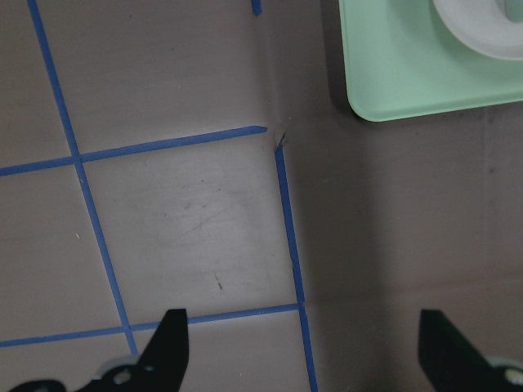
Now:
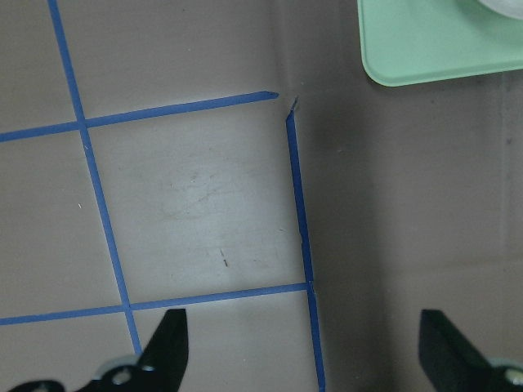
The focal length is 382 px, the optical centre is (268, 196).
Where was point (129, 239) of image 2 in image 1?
[127, 266]
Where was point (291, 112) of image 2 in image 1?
[279, 145]
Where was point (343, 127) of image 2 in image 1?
[331, 159]
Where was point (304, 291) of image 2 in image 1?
[296, 311]
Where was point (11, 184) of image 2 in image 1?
[11, 216]
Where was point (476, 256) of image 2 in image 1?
[460, 277]
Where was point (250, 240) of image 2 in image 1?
[243, 265]
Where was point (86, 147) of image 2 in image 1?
[82, 180]
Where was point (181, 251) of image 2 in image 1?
[177, 277]
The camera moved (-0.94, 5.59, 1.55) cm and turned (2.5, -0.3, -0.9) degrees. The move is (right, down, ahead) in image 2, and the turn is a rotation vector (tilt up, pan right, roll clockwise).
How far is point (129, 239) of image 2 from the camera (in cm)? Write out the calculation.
In image 1: (127, 266)
Lens distortion: small
With the camera's turn undone = (127, 266) rotated by (-2.5, 0.3, 0.9) degrees = (127, 281)
Disparity in y = 281 - 239 = 42 px
Pixels from centre = 281 - 196 = 85 px
Depth = (focal length · move down - pixels from centre · move ahead) / disparity = (382 · 5.59 - 85 · 1.55) / 42 = (2135.38 - 131.75) / 42 = 2003.63 / 42 = 47.7 cm
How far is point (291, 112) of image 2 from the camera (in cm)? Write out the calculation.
In image 1: (279, 145)
Lens distortion: small
With the camera's turn undone = (279, 145) rotated by (-2.5, 0.3, 0.9) degrees = (282, 162)
Disparity in y = 162 - 112 = 50 px
Pixels from centre = 162 - 196 = -34 px
Depth = (focal length · move down - pixels from centre · move ahead) / disparity = (382 · 5.59 - (-34) · 1.55) / 50 = (2135.38 - (-52.7)) / 50 = 2188.08 / 50 = 43.8 cm
